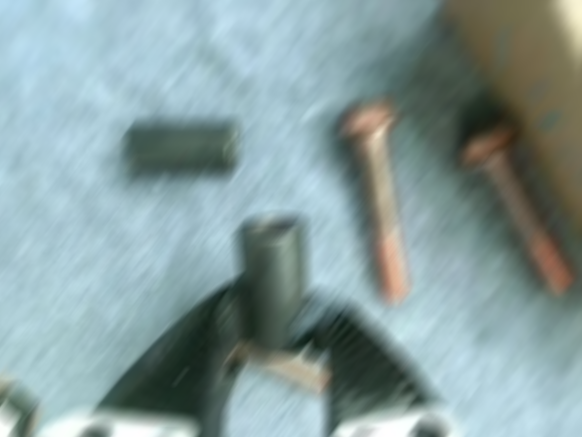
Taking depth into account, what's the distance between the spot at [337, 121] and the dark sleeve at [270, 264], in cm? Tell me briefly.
They're about 6.5cm apart.
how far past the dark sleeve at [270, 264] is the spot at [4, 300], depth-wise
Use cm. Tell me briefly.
5.6cm.
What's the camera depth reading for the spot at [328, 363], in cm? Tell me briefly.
The camera is 9.4cm from the spot at [328, 363].
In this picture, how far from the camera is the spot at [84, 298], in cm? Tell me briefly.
The spot at [84, 298] sits about 16.3cm away.
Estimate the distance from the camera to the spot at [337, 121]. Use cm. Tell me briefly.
Its depth is about 14.6cm.
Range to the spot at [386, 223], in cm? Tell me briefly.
Close to 14.8cm.
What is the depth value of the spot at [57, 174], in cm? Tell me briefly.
Roughly 15.0cm.
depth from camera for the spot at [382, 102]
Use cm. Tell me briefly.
13.3cm or so.
